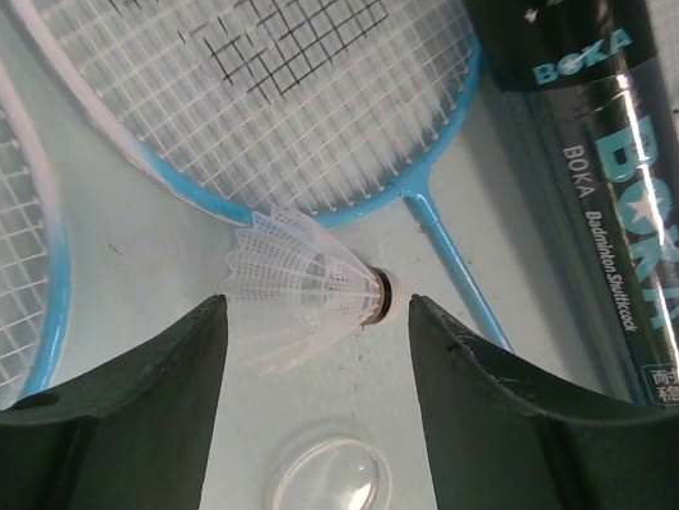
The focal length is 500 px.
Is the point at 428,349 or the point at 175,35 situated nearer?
the point at 428,349

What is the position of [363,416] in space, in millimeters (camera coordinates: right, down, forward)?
(12, 82, 254)

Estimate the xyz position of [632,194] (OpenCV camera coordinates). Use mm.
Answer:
(131, -27, 225)

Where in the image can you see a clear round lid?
(321, 492)

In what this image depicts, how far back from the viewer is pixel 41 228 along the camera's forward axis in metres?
0.168

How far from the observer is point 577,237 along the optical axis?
9.87 inches

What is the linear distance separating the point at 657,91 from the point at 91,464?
243 millimetres

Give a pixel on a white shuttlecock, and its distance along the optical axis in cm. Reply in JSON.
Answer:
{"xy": [302, 283], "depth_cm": 19.6}

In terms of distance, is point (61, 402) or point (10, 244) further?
point (10, 244)

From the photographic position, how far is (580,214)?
240mm

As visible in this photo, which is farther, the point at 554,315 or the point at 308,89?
the point at 554,315

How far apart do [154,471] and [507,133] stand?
0.796 feet

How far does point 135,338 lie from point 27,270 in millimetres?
46

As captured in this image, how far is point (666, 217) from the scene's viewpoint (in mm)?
232

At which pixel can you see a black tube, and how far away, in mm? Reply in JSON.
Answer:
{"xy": [605, 154], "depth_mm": 217}

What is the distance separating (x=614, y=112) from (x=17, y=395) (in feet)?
0.839

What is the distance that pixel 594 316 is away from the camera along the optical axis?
28.3 cm

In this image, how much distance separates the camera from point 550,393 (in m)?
0.077

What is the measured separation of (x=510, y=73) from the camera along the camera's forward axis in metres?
0.216

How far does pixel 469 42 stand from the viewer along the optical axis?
0.244 metres
